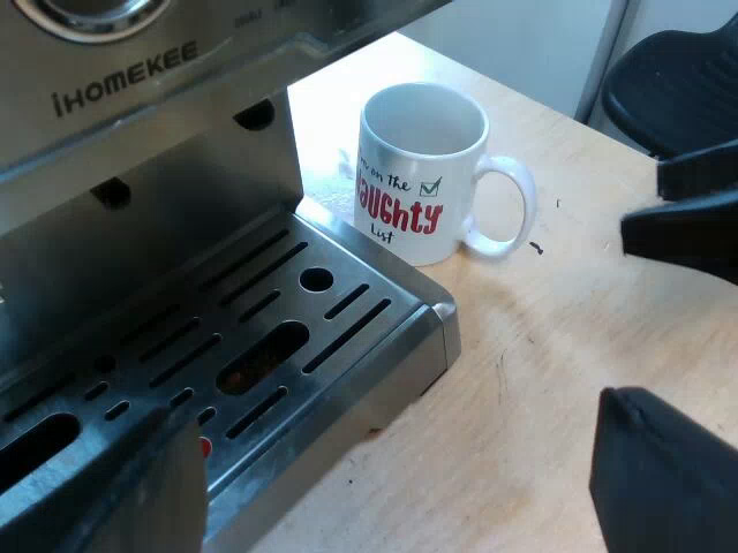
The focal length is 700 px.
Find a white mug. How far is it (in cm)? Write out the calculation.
Pixel: (421, 172)
Endpoints: (354, 173), (529, 173)
Size in pixels = 529 - 354 = 175 px
Actual size ≈ 11.0 cm
Depth = focal length · actual size / size in pixels = 700 · 11.0 / 175 = 44.0 cm
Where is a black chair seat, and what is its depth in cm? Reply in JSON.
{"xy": [675, 63], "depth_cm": 104.7}
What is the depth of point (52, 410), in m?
0.32
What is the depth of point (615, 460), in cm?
11.2
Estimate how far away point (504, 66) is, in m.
1.39
